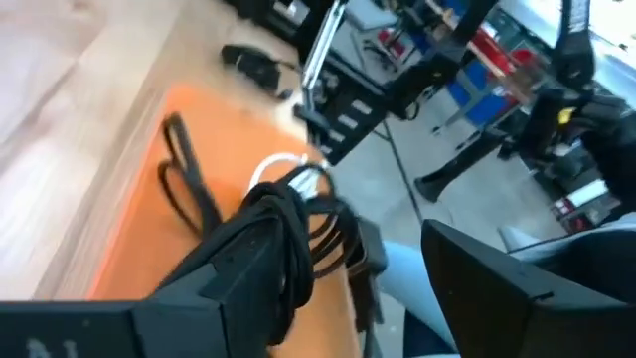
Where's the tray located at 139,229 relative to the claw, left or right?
Left.
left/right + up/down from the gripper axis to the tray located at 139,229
Left 126 millimeters; down 43 millimeters.
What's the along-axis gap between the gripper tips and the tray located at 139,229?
Approximately 85 millimeters.
